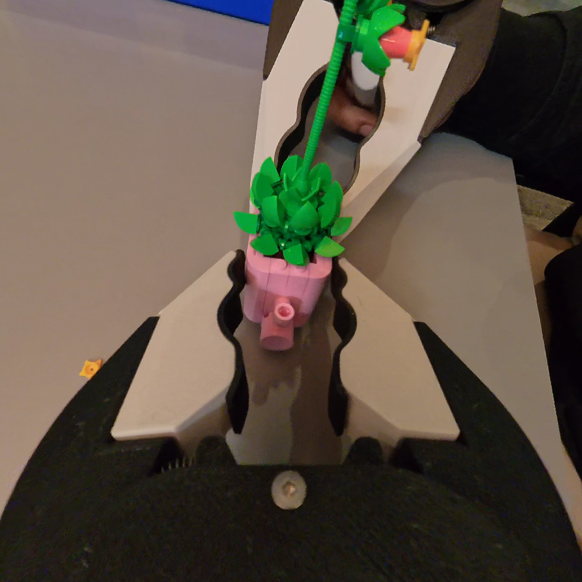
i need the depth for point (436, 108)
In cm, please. 12.7 cm
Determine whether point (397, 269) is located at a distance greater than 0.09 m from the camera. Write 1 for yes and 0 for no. 1
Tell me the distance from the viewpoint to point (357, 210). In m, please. 0.141 m
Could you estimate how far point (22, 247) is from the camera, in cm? 16.2 cm
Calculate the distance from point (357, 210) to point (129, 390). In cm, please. 11.6 cm
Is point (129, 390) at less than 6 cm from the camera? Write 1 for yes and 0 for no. 0
